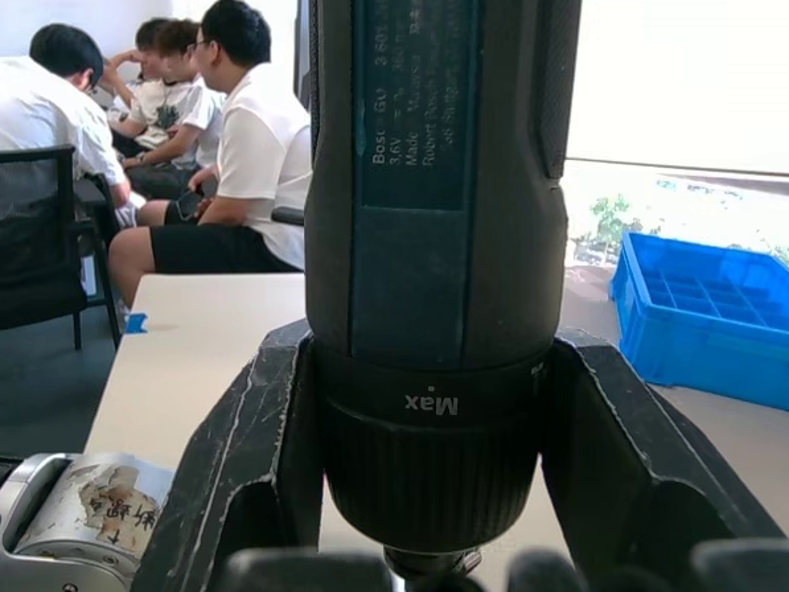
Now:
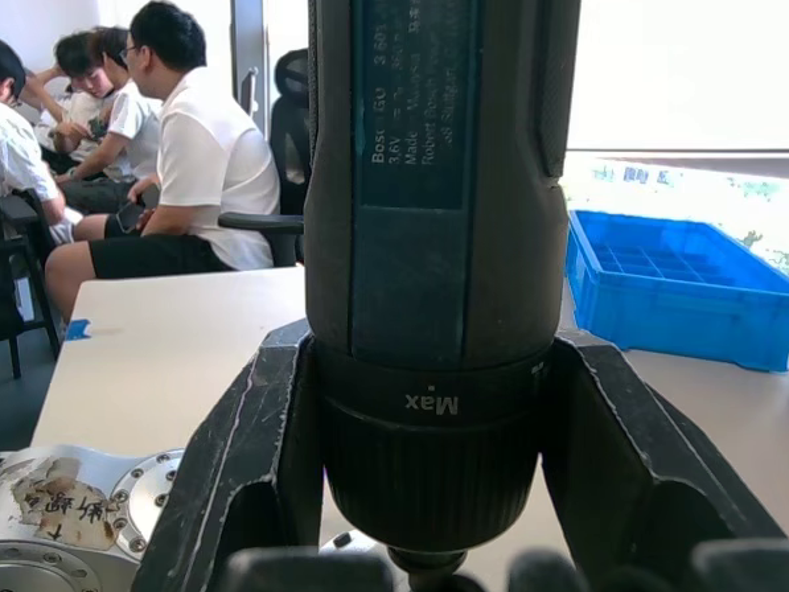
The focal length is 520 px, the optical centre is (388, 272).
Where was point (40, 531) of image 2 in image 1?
[101, 535]
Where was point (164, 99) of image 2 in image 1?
[228, 93]
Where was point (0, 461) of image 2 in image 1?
[70, 463]
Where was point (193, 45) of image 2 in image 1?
[259, 41]
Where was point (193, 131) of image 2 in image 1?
[253, 126]
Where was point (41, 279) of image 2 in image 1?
[105, 259]
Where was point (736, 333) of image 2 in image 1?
out of view
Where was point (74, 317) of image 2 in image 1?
[133, 311]
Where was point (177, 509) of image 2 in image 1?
on the gripper
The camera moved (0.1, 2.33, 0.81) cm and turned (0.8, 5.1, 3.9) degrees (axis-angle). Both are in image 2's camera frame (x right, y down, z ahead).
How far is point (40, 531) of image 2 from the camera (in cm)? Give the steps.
Match in image 1: (101, 535)
Lens distortion: small
Corrected for the turn = (101, 535) rotated by (-0.8, -5.1, -3.9) degrees = (55, 581)
Parallax in y = 581 - 531 = 50 px
Pixels from centre = 581 - 272 = 309 px
Depth = (focal length × move down - pixels from centre × move ahead) / parallax = (520 × 2.33 - 309 × 0.81) / 50 = (1211.6 - 250.29) / 50 = 961.31 / 50 = 19.2 cm
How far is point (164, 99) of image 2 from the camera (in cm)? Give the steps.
Match in image 1: (228, 93)
Lens distortion: small
Corrected for the turn = (228, 93) rotated by (-0.8, -5.1, -3.9) degrees = (165, 108)
Parallax in y = 108 - 99 = 9 px, too small to triangulate
Depth ≈ 143.5 cm
